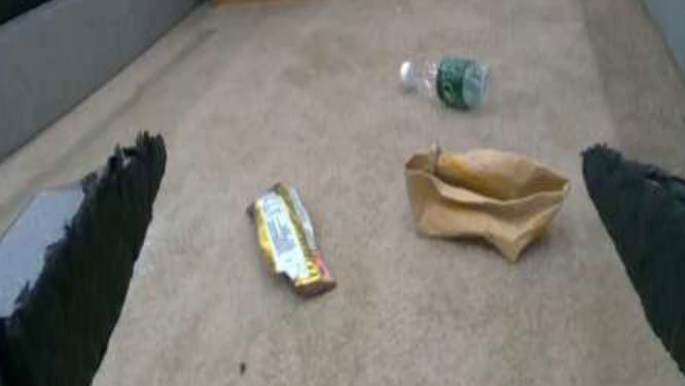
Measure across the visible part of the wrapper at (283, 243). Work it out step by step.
Actual size ~ 7.2 cm
Endpoints: (261, 252), (314, 232)
Size in the image = sqrt((314 - 261)**2 + (252 - 232)**2) = 57 px
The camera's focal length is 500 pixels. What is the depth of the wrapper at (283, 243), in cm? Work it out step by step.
Distance = focal length * actual size / size in the image = 500 * 7.2 / 57 = 63.2 cm
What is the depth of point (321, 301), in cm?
58.6
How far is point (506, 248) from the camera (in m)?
0.576
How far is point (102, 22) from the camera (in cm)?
127.0
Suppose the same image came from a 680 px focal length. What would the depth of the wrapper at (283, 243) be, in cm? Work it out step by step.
Distance = focal length * actual size / size in the image = 680 * 7.2 / 57 = 85.9 cm
